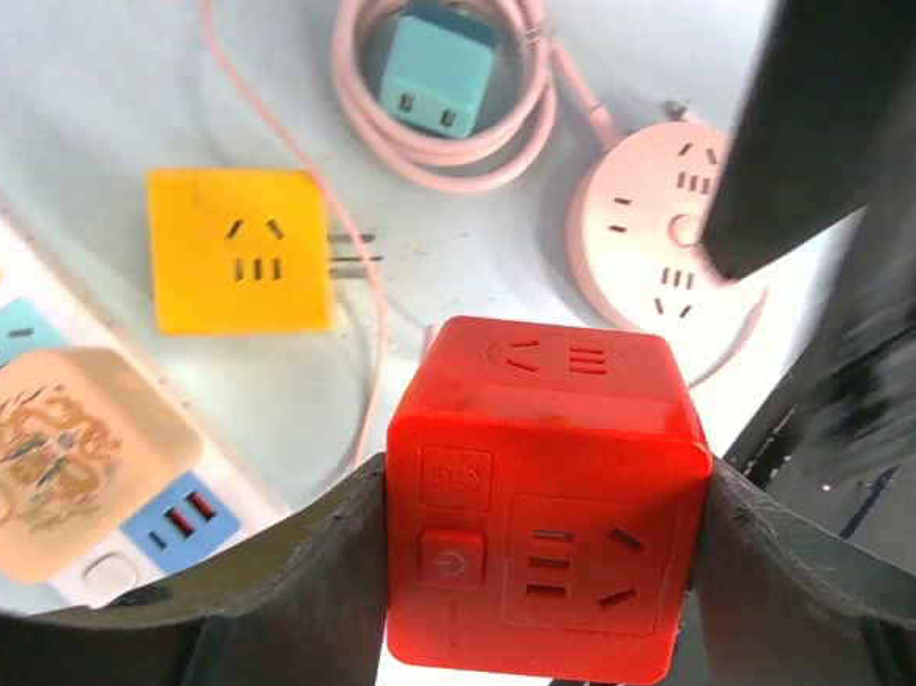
Given the power button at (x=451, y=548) and the beige cube at (x=62, y=445), the object that is smaller in reality is the power button.
Horizontal move in the image needed to bring the beige cube at (x=62, y=445) to the power button: right.
As the camera sees it, getting the beige cube at (x=62, y=445) to the yellow cube at (x=238, y=224) takes a move of 1.5 inches right, 3.0 inches up and 1.4 inches forward.
The side of the image the beige cube at (x=62, y=445) must move toward to reach the red cube at (x=549, y=461) is the right.
Pushing the power button to the beige cube at (x=62, y=445) moves it, in depth from the camera, farther
Vertical direction of the beige cube at (x=62, y=445) from the power button in the frame: up
the yellow cube at (x=238, y=224) is the destination; in depth from the camera, the red cube at (x=549, y=461) goes farther
Vertical direction of the red cube at (x=549, y=461) from the yellow cube at (x=238, y=224) in the frame: down
